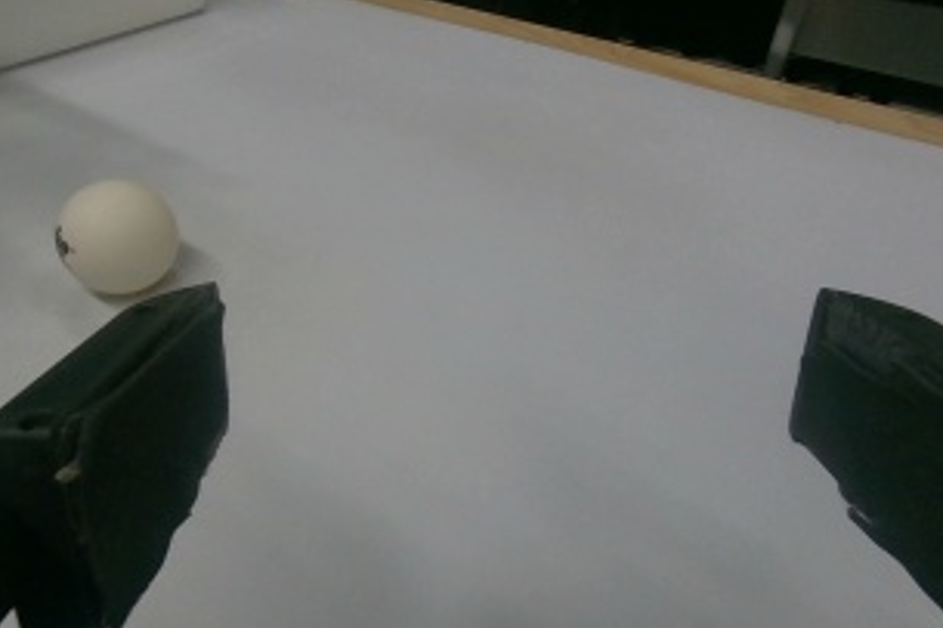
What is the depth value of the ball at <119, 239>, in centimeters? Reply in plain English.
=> Looking through the camera, the ball at <119, 239> is about 22.0 cm away.
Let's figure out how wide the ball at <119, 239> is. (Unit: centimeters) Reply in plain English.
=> A grasp on the ball at <119, 239> requires a jaw opening of about 3.9 cm.
